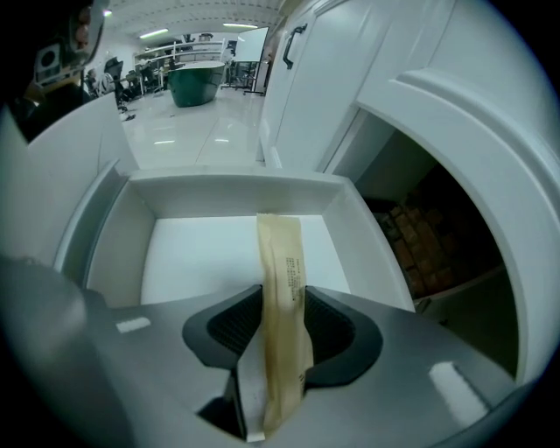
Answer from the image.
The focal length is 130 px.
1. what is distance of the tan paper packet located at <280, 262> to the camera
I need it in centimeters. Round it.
12 centimeters
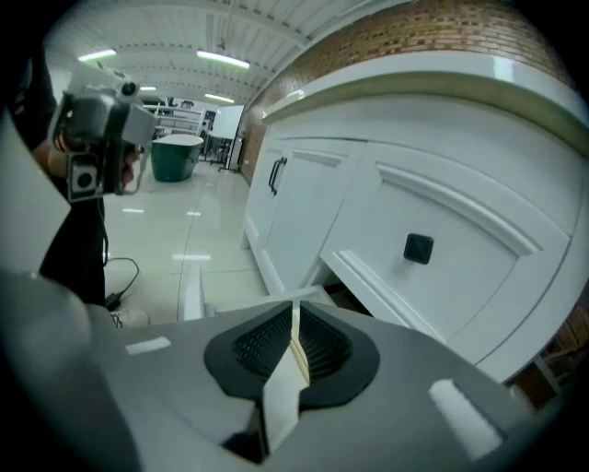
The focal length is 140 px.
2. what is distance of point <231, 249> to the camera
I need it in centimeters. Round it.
80 centimeters
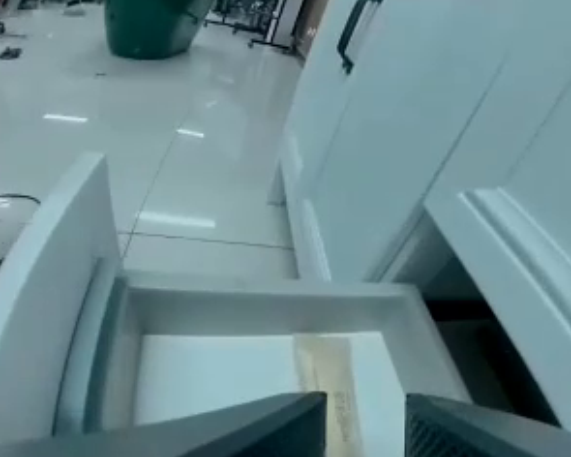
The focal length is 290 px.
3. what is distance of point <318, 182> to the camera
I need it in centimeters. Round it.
44 centimeters
